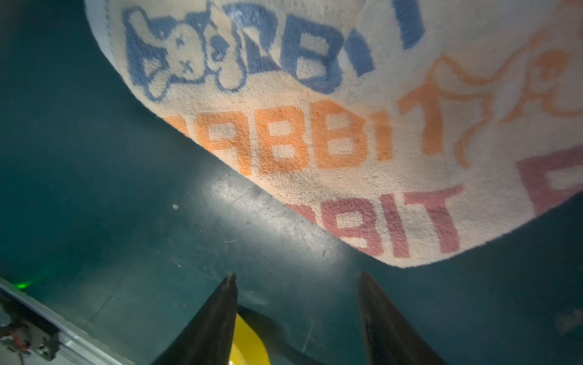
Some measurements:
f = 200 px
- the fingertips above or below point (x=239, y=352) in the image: above
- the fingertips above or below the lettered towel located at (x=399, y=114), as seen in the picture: below
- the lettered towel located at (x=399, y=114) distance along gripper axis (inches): 2
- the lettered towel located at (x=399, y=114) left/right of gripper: right
